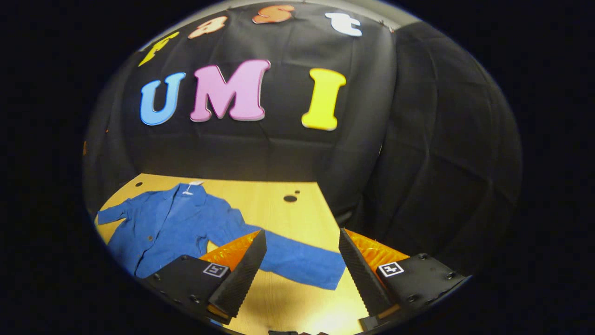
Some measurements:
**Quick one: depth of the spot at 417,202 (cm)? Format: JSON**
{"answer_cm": 48.0}

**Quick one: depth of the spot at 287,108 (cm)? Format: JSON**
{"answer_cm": 55.9}

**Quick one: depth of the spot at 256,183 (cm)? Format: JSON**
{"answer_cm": 68.0}

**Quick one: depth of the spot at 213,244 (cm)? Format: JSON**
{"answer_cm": 29.2}

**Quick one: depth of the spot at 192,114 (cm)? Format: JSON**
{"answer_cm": 49.3}

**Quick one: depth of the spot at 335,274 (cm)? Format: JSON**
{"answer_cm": 24.6}

